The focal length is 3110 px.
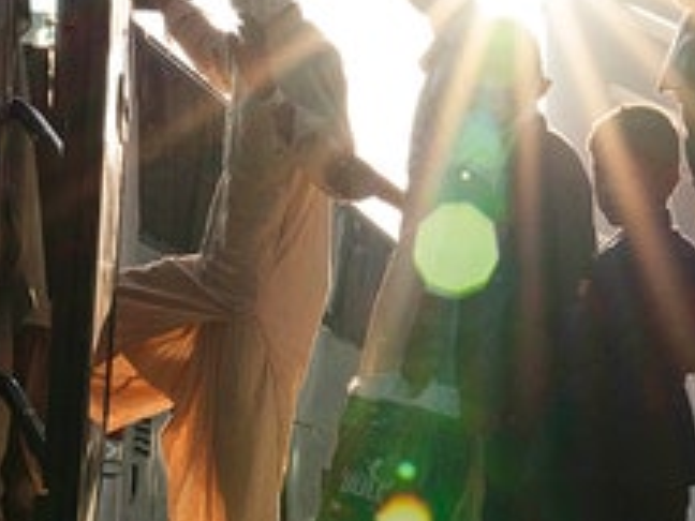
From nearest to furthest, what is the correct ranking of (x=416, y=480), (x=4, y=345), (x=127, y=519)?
(x=4, y=345)
(x=416, y=480)
(x=127, y=519)

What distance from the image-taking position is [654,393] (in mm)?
6900

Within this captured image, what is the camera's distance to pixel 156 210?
51.6ft

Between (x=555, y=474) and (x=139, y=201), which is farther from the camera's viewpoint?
(x=139, y=201)

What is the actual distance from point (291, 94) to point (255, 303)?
0.52 metres

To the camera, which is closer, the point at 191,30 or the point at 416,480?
the point at 416,480

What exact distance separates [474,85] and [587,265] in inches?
18.5

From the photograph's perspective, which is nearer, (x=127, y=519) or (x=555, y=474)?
(x=555, y=474)

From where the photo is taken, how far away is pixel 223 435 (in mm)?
7518

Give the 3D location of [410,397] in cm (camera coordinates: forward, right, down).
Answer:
(661, 13, 29)

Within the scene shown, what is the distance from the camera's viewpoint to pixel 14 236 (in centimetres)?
525

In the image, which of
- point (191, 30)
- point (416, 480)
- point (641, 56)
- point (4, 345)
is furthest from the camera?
point (641, 56)

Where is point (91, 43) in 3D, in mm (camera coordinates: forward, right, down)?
(5397, -442, -376)

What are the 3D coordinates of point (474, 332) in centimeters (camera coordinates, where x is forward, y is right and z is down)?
(660, 27, 15)

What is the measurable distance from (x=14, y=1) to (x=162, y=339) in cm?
232

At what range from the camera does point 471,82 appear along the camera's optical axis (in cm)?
684

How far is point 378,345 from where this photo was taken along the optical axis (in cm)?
672

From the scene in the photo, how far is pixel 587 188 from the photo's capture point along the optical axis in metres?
6.87

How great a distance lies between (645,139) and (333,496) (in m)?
1.14

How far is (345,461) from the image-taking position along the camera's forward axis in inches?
261

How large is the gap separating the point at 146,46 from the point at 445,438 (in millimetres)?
8576

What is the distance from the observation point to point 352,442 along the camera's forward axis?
21.8 ft

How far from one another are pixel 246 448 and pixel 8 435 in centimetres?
237
